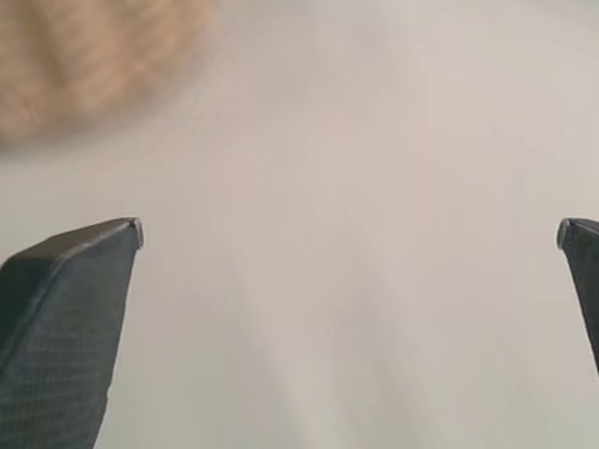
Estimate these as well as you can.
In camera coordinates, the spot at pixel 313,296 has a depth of two hundred twenty-six millimetres.
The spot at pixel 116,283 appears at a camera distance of ninety-four millimetres.
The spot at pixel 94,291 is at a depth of eighty-four millimetres.
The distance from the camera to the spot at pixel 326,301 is two hundred twenty-five millimetres.
